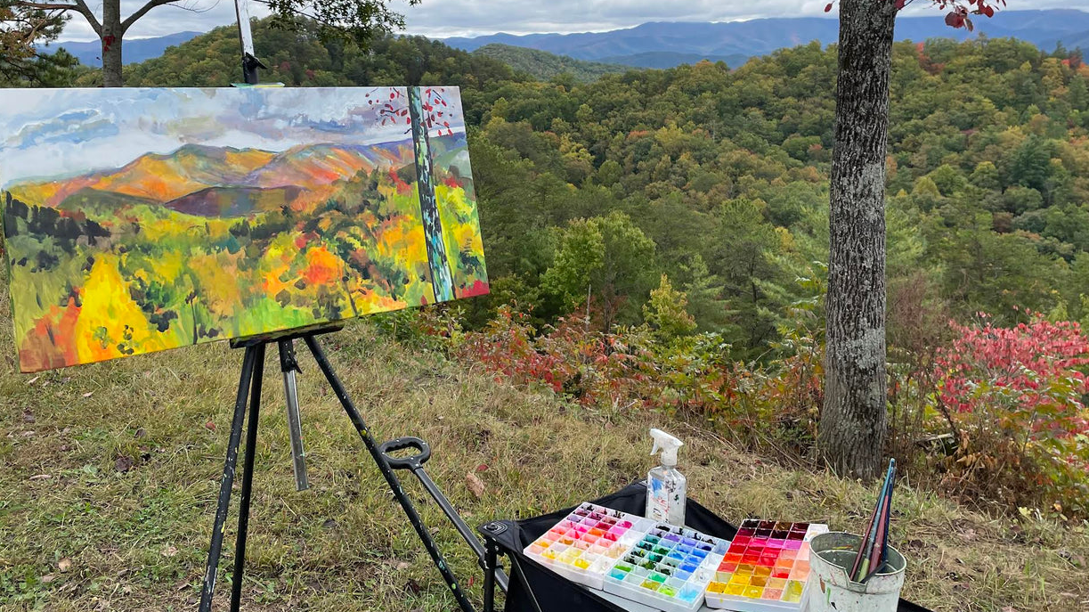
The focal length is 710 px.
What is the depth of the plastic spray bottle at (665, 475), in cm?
175.3
